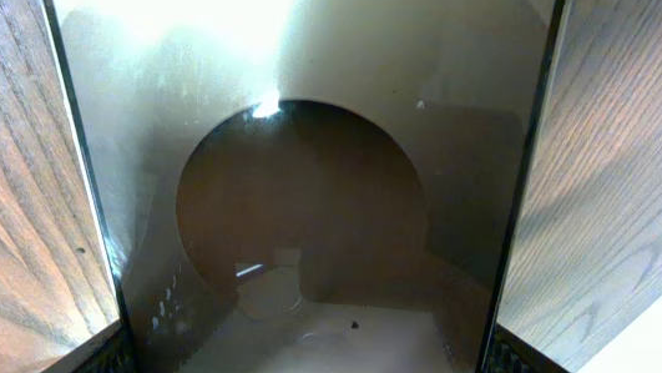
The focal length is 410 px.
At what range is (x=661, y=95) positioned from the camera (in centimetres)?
21.5

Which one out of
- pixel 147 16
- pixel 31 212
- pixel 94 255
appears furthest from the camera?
pixel 94 255

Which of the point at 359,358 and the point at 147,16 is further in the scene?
the point at 359,358

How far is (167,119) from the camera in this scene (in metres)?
0.070

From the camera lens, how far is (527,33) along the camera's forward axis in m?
0.063

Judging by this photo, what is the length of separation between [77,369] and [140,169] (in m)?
0.035

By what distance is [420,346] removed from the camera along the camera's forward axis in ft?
0.281

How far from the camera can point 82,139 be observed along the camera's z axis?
0.071m

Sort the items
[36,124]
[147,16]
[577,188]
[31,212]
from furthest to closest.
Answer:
[577,188], [31,212], [36,124], [147,16]

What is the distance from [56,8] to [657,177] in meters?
0.335

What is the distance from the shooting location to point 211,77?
6.6 centimetres

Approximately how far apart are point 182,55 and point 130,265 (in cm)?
4.3

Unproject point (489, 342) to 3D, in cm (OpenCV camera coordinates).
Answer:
(3.1, 3.1, 8.0)

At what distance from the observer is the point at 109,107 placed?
69mm

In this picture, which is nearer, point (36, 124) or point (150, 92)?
point (150, 92)

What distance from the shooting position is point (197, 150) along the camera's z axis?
72 mm

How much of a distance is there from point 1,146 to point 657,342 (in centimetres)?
63.0

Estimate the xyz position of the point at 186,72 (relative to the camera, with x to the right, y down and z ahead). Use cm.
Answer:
(-2.4, -1.9, 6.6)

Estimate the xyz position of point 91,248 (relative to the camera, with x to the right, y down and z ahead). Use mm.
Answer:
(-110, 29, 180)

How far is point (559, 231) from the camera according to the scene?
0.936 feet

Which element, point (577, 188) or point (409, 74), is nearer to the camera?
point (409, 74)
